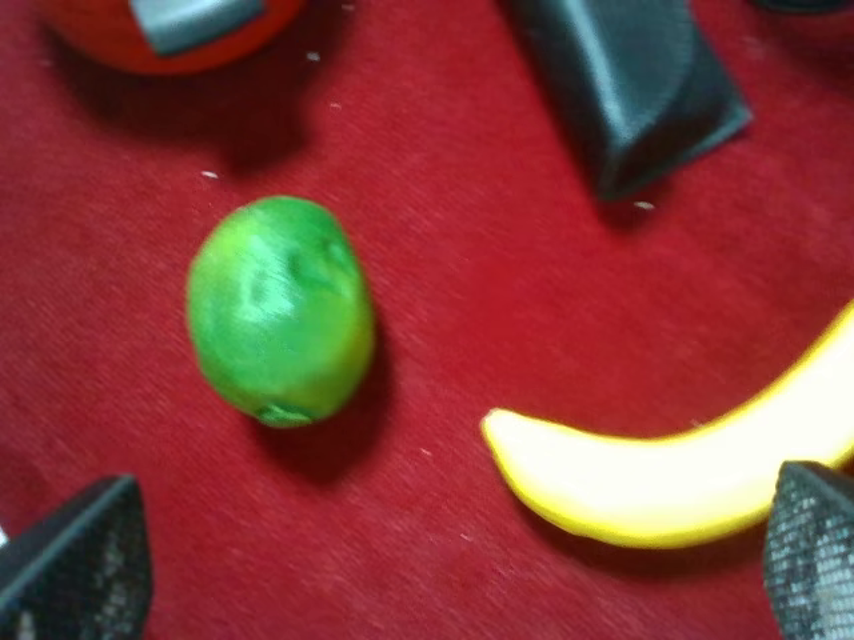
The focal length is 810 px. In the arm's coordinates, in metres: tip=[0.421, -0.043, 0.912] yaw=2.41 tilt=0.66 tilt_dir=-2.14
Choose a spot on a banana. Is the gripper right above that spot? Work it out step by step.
Banana: at (691, 487)
Going straight down, the gripper lands at: (483, 527)
Offset right in the image ≈ 0.069 m
Offset up in the image ≈ 0.012 m
Image right, in the arm's axes = (cos(yaw), sin(yaw)) = (cos(2.41), sin(2.41)) = (-0.744, 0.668)
Image up, in the arm's axes = (-sin(yaw), cos(yaw)) = (-0.668, -0.744)
Move = offset right × image right + offset up × image up = 0.069 × (-0.744, 0.668) + 0.012 × (-0.668, -0.744) = (-0.059, 0.037) m
New position = tip + move = (0.421, -0.043) + (-0.059, 0.037) = (0.362, -0.006) m
Length of the move = √((-0.059)² + 0.037²) = 0.070 m
Lined up (within 0.02 m)? 0.070 ≥ 0.02, so no
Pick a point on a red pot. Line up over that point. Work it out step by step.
Red pot: at (138, 36)
Going straight down, the gripper lands at: (483, 527)
Offset right in the image ≈ -0.129 m
Offset up in the image ≈ 0.188 m
Image right, in the arm's axes = (cos(yaw), sin(yaw)) = (cos(2.41), sin(2.41)) = (-0.744, 0.668)
Image up, in the arm's axes = (-sin(yaw), cos(yaw)) = (-0.668, -0.744)
Move = offset right × image right + offset up × image up = -0.129 × (-0.744, 0.668) + 0.188 × (-0.668, -0.744) = (-0.030, -0.226) m
New position = tip + move = (0.421, -0.043) + (-0.030, -0.226) = (0.391, -0.269) m
Length of the move = √((-0.030)² + (-0.226)²) = 0.228 m
Lined up to begin with (within 0.02 m)? 0.228 ≥ 0.02, so no
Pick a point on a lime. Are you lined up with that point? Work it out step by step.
Lime: at (280, 310)
Going straight down, the gripper lands at: (483, 527)
Offset right in the image ≈ -0.061 m
Offset up in the image ≈ 0.068 m
Image right, in the arm's axes = (cos(yaw), sin(yaw)) = (cos(2.41), sin(2.41)) = (-0.744, 0.668)
Image up, in the arm's axes = (-sin(yaw), cos(yaw)) = (-0.668, -0.744)
Move = offset right × image right + offset up × image up = -0.061 × (-0.744, 0.668) + 0.068 × (-0.668, -0.744) = (0.000, -0.091) m
New position = tip + move = (0.421, -0.043) + (0.000, -0.091) = (0.421, -0.134) m
Length of the move = √(0.000² + (-0.091)²) = 0.091 m
Lined up (within 0.02 m)? 0.091 ≥ 0.02, so no
